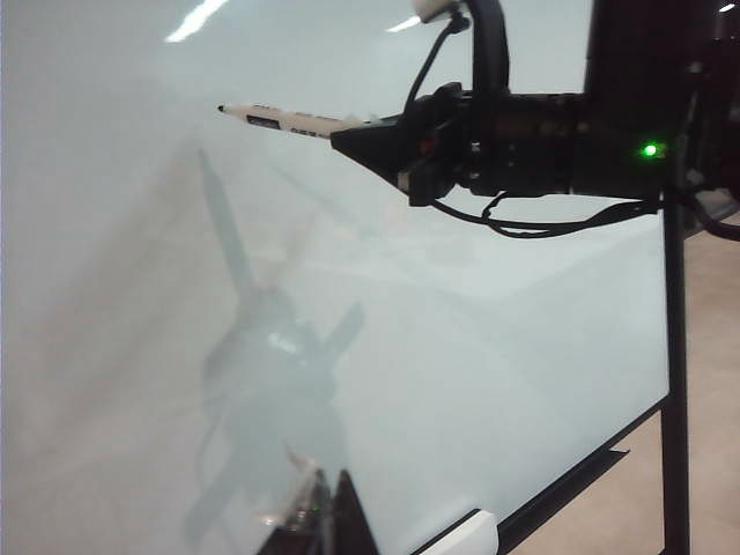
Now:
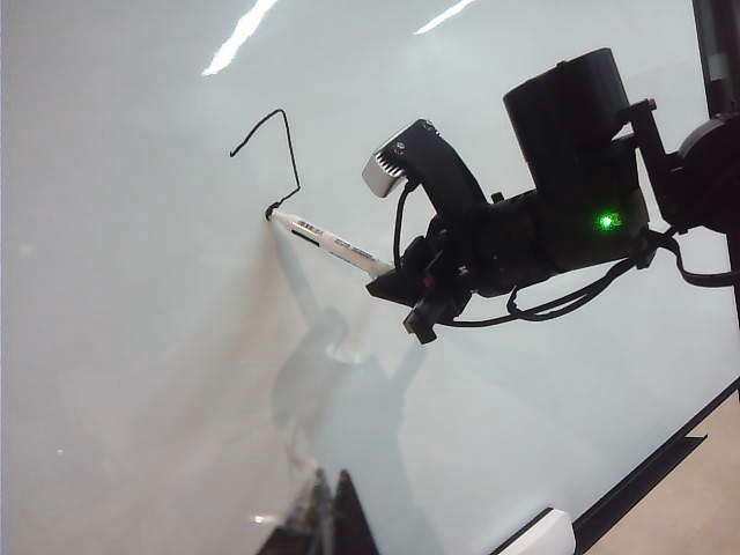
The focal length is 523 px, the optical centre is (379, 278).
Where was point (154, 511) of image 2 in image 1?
[77, 486]
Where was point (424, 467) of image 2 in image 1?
[362, 461]
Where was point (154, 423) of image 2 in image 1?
[85, 395]
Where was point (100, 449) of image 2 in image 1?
[24, 417]
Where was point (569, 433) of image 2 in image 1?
[504, 437]
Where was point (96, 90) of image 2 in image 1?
[58, 37]
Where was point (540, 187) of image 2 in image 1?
moved
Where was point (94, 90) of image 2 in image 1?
[56, 37]
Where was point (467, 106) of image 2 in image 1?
hidden
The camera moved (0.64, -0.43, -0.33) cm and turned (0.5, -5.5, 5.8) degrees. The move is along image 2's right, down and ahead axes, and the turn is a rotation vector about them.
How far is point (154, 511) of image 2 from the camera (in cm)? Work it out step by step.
Same point in image 1: (77, 486)
Lens distortion: small
Without the rotation = (77, 486) rotated by (-0.5, 5.5, -5.8) degrees = (161, 507)
Disparity in x = 161 - 154 = 7 px, too small to triangulate
Depth ≈ 41.6 cm
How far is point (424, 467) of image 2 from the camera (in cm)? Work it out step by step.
Same point in image 1: (362, 461)
Lens distortion: small
Without the rotation = (362, 461) rotated by (-0.5, 5.5, -5.8) degrees = (431, 465)
Disparity in x = 431 - 424 = 7 px, too small to triangulate
Depth ≈ 55.0 cm
